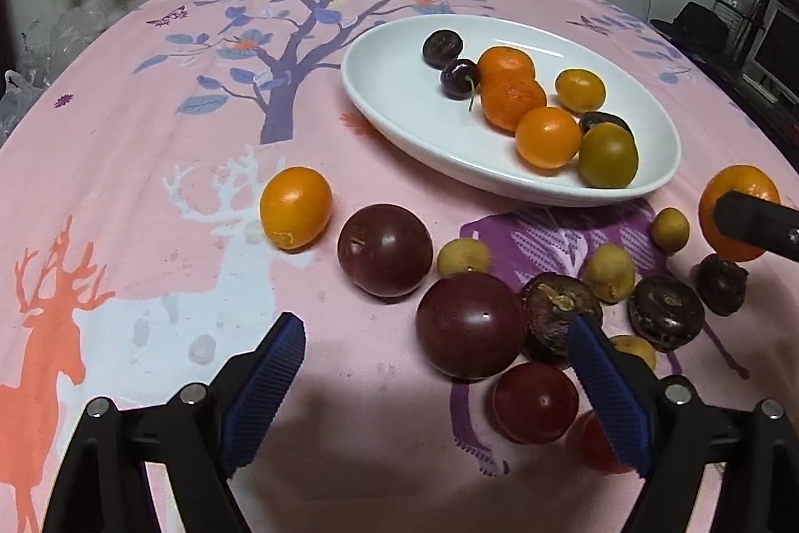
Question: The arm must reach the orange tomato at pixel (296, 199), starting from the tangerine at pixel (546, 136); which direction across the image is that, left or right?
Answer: left

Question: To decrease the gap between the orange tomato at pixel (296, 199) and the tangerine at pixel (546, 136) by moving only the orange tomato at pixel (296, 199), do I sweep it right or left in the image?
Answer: right

